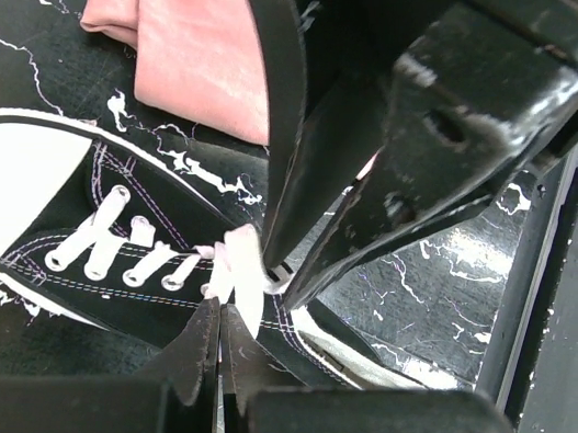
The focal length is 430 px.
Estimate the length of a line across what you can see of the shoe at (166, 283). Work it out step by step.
True span ≈ 7.6 cm
Opposite edges: (138, 336), (210, 203)
Span in pixels = √((210 − 138)² + (336 − 203)²) = 151 px
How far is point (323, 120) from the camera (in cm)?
11.6
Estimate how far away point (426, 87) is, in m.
0.06
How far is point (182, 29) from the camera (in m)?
0.22
